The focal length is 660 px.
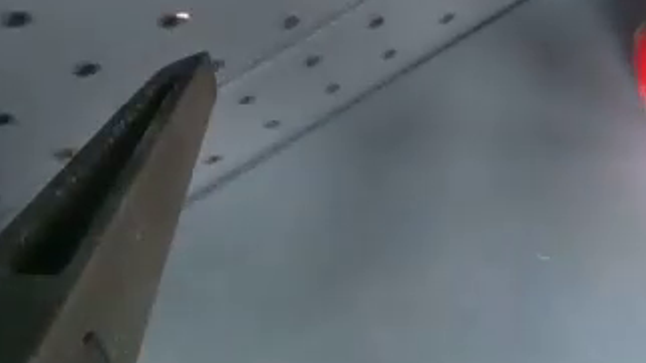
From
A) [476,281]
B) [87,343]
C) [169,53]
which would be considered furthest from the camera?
[476,281]

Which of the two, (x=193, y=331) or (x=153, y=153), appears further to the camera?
(x=193, y=331)

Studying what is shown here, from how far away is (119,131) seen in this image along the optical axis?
106 mm

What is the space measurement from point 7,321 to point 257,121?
0.163m

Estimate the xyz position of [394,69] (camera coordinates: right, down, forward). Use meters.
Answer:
(0.028, -0.043, 0.247)

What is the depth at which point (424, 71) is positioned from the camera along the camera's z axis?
249 millimetres

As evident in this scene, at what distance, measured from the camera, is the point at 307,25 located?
0.204 m

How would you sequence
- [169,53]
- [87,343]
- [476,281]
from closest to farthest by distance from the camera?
[87,343] < [169,53] < [476,281]

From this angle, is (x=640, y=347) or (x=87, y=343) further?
(x=640, y=347)

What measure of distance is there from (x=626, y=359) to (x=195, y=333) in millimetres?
147

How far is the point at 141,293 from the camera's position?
0.101 metres

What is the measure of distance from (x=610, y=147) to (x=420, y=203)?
0.071 metres

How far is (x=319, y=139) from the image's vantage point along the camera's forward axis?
0.254 m

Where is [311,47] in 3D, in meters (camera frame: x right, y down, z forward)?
(-0.003, -0.044, 0.214)

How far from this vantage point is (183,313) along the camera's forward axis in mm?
250

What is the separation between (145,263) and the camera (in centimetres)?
10.2

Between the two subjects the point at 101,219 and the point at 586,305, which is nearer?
the point at 101,219

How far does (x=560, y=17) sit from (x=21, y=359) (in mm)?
220

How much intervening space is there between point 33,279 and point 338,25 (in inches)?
5.75

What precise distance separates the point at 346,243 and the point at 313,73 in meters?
0.062

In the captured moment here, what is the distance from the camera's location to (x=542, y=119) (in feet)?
0.757

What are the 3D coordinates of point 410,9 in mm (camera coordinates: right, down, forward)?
(30, -59, 218)

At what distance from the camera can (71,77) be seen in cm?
18.2
